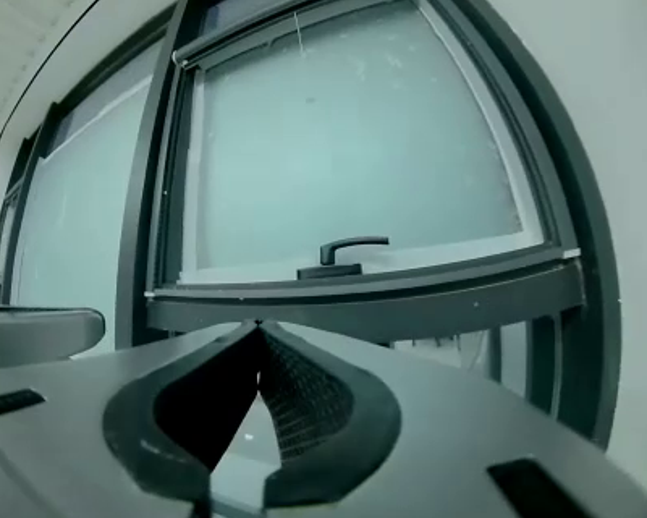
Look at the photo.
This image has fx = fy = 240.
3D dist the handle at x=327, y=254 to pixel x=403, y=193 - 18.9 centimeters
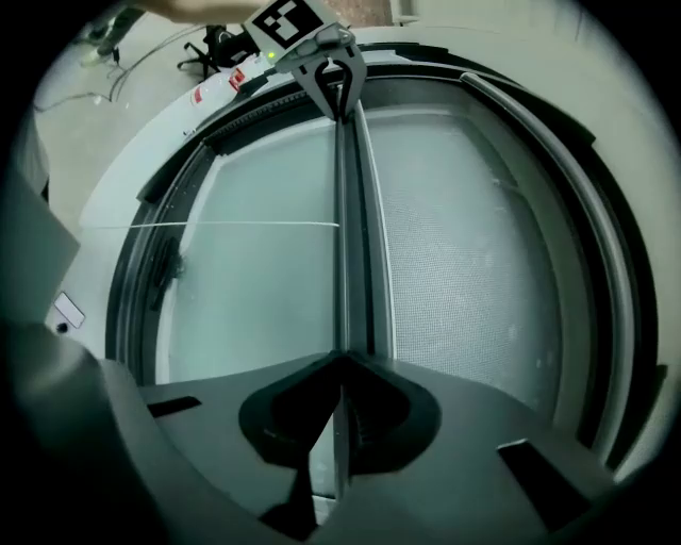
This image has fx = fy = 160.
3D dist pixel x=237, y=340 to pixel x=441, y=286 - 27.5 centimeters
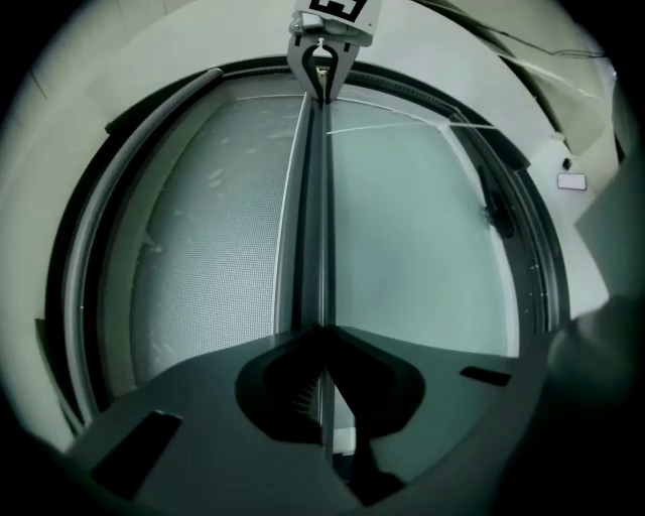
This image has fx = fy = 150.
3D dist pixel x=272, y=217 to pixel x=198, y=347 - 19.0 centimeters
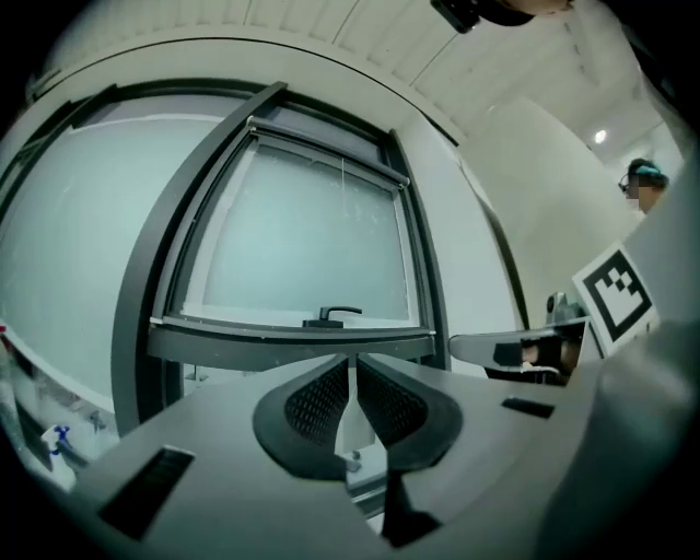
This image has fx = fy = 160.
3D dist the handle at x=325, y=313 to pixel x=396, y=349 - 25.0 centimeters
